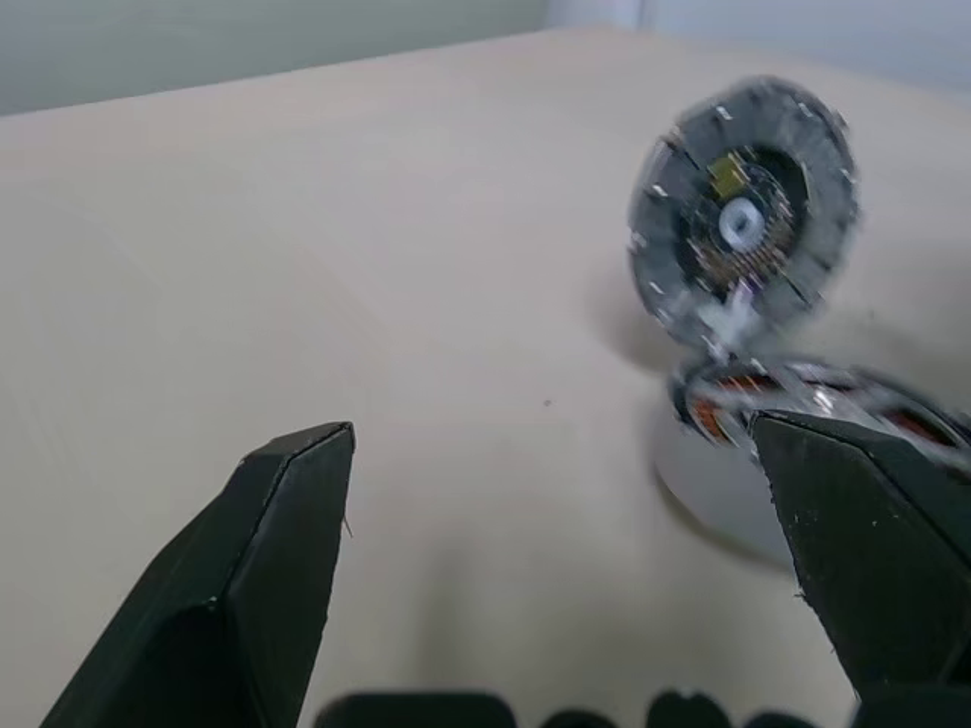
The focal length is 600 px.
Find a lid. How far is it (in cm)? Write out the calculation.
Location: (741, 223)
Opposite edges: (678, 340), (803, 90)
Size in the image = sqrt((803 - 678)^2 + (340 - 90)^2) = 280 px
Real size: about 8.5 cm
Depth = focal length * real size / size in the image = 600 * 8.5 / 280 = 18.2 cm
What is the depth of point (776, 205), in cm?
19.1
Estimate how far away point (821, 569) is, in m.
0.083
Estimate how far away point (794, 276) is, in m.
0.196
